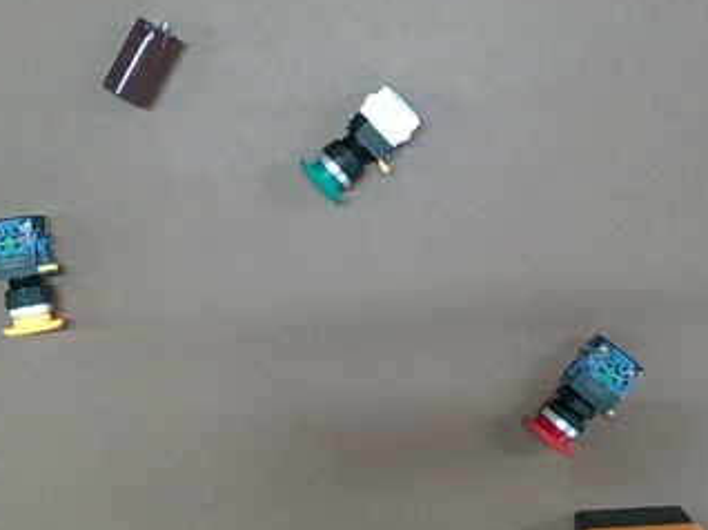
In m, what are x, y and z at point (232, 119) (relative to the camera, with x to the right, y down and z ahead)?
(-0.081, -0.097, 0.579)

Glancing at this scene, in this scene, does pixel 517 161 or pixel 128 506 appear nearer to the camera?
pixel 517 161

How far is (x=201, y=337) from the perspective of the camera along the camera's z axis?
59.8 cm

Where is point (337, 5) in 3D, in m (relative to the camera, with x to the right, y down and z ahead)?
(-0.011, -0.170, 0.566)

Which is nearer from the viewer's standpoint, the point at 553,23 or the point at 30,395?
the point at 553,23

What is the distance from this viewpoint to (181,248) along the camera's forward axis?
59.1cm

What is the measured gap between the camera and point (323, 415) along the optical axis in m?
0.600

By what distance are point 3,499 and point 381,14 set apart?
43.3cm

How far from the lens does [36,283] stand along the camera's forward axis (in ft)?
1.901

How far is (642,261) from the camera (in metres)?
0.576

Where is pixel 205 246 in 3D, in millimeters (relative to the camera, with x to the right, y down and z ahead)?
(-101, -13, 590)

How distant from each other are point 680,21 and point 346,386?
328 mm

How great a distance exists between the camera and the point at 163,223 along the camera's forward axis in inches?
23.24

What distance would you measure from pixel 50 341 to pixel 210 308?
0.117m

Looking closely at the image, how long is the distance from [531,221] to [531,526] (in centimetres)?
21.5

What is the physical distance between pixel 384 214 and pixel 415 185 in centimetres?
2.8

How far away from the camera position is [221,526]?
61.4cm

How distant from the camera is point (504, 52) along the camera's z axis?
1.853 ft

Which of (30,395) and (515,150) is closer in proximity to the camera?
(515,150)

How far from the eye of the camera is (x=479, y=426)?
0.596 m

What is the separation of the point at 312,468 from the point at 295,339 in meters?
0.093
